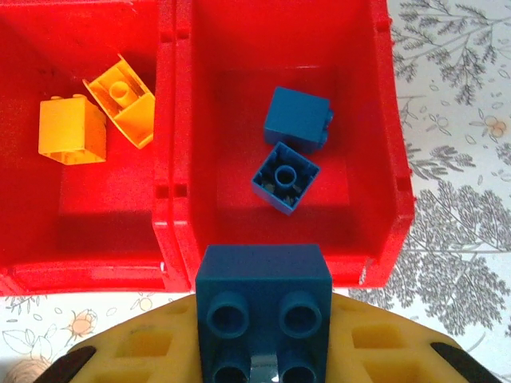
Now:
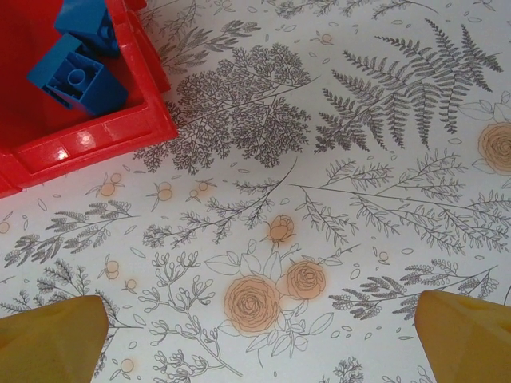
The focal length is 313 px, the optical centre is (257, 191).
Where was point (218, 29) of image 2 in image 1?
[427, 150]
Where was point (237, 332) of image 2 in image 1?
out of view
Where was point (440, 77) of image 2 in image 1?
out of view
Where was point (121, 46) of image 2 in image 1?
[398, 219]
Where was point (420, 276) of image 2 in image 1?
out of view
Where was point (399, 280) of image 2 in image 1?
out of view
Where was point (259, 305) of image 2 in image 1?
out of view
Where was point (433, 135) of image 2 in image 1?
out of view
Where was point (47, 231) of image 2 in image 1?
hidden
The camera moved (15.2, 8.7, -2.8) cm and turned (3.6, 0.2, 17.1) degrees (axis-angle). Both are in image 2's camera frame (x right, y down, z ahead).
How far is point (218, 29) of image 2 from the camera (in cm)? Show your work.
Same point in image 1: (427, 150)
Lens distortion: small
Without the rotation = (427, 150) rotated by (-3.6, -0.2, -17.1) degrees = (407, 122)
Disparity in x = 407 - 218 = 189 px
Pixels from centre = 407 - 257 = 150 px
Depth = (focal length × move right - pixels from centre × move ahead) / disparity = (313 × 15.2 - 150 × (-2.8)) / 189 = (4757.6 - (-420)) / 189 = 5177.6 / 189 = 27.4 cm
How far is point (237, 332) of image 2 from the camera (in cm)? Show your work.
Same point in image 1: out of view, so can't triangulate
Estimated depth ≈ 21.4 cm
